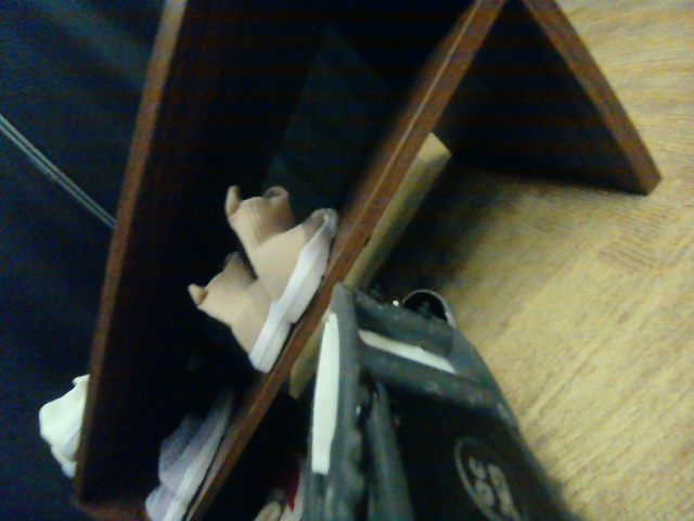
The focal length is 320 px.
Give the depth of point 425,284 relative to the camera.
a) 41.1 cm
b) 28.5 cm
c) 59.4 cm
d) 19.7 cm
b) 28.5 cm
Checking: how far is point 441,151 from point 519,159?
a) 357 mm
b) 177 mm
b) 177 mm
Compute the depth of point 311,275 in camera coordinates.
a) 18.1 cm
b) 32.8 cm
a) 18.1 cm
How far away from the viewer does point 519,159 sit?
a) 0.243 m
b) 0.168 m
a) 0.243 m
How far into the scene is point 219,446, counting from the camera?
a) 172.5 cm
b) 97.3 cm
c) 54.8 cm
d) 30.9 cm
d) 30.9 cm
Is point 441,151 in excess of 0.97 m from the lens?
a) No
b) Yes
a) No
